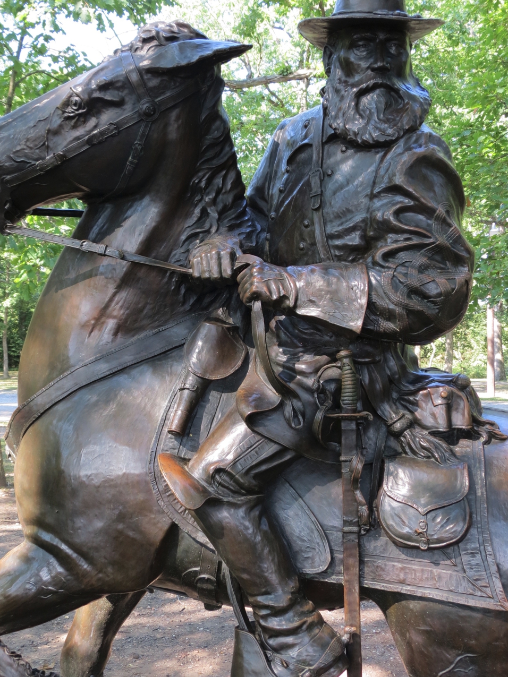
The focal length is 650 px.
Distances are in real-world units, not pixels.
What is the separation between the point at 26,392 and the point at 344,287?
3.87ft

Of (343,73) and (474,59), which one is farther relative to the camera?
(474,59)

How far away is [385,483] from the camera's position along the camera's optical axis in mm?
2019

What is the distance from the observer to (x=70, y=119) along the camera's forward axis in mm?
2149

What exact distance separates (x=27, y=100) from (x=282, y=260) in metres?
5.57

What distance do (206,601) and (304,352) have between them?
3.10ft

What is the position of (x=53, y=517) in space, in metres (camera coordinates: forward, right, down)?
(2.09, -0.65, 0.58)

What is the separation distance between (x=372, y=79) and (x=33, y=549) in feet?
6.19

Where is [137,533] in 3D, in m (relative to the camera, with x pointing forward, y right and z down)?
(2.07, -0.37, 0.62)

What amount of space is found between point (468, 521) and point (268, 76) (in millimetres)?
13262

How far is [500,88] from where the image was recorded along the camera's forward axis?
24.5ft

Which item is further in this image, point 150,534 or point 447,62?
point 447,62

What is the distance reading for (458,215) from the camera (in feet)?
6.76

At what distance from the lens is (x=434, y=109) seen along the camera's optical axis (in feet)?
42.4

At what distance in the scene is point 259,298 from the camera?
6.41ft

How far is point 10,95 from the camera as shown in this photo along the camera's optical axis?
21.2 feet

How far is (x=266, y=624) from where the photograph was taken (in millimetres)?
2031

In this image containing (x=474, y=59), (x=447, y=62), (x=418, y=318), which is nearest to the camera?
(x=418, y=318)

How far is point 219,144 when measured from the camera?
2342 millimetres

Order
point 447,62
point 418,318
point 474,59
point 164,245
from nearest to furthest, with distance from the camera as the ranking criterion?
point 418,318, point 164,245, point 474,59, point 447,62

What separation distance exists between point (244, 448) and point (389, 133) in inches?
42.9

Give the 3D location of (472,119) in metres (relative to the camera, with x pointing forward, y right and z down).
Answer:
(9.19, 3.07, -3.10)

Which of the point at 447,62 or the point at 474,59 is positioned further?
the point at 447,62
